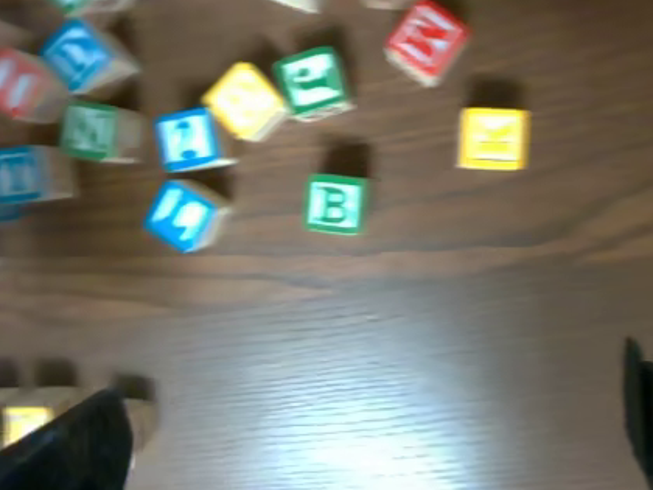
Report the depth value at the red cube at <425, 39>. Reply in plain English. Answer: Somewhere near 9.9 inches.
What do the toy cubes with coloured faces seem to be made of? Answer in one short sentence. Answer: They seem to be made of wood with painted faces.
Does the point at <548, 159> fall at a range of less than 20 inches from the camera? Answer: yes
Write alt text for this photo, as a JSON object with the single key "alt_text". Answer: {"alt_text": "Blurry view looking down at colourful toy blocks scattered on a dark brown wood-grain surface, with dark gripper parts at the edges."}
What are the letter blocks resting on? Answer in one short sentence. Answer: They are resting on a dark brown surface with wood grain.
